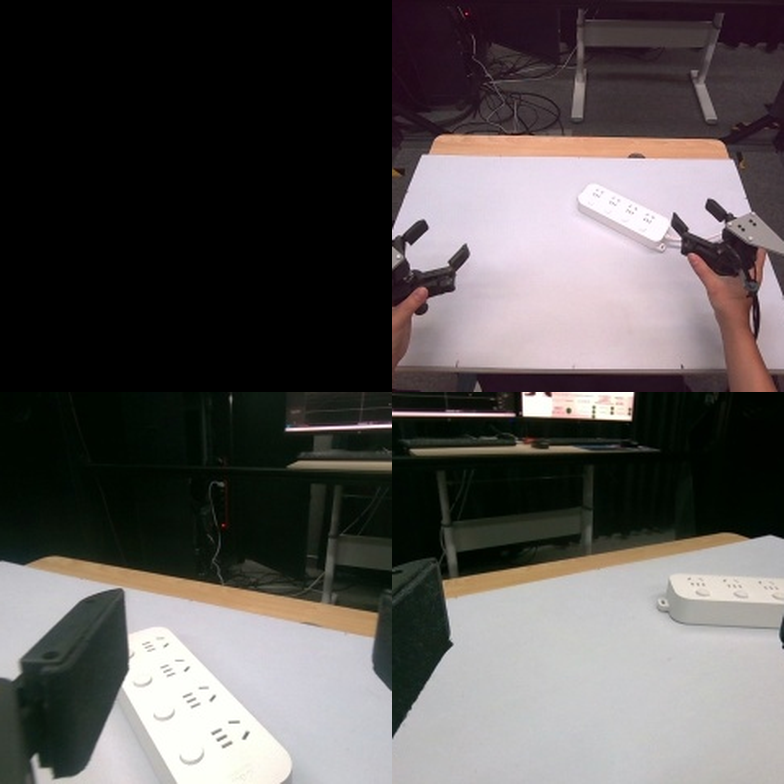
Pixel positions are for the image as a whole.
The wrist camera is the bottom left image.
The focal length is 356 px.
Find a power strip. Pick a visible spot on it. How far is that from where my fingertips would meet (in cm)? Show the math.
Where the fingertips would meet: at (240, 615), depth ≈ 11.2 cm
Power strip: at (196, 717), depth ≈ 24.8 cm
Ahead = object depth − fingertip depth = 24.8 − 11.2 = 13.6 cm
Right of the fingertips ≈ -1.9 cm
Down from the fingertips ≈ 8.2 cm
Straight-line distance = √(ahead² + right² + down²) = √(13.6² + (-1.9)² + 8.2²) = 16.0 cm
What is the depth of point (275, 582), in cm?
213.2
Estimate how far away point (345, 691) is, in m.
0.311
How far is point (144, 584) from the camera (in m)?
0.574
